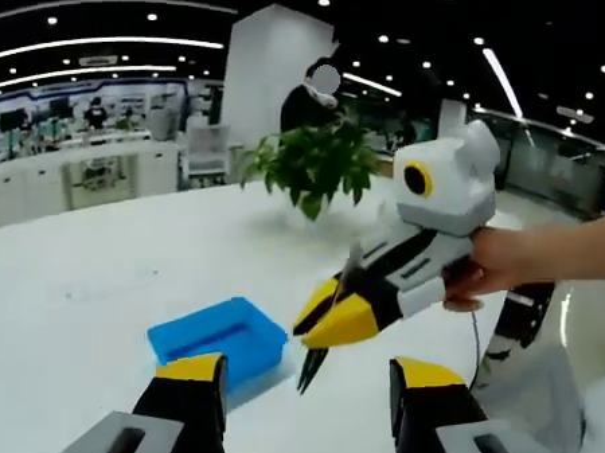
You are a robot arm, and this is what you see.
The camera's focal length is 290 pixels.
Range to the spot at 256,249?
The depth is 71.5 cm.

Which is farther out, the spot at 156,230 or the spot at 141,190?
Probably the spot at 141,190.

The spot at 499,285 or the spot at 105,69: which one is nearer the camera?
The spot at 499,285 is nearer the lens.

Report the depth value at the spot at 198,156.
I'd estimate 266.0 cm.

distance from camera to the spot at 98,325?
That's 37.4 cm.

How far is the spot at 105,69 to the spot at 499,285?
I'd say 615.3 cm.

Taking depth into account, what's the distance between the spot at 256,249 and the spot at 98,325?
That's roughly 42.9 cm.

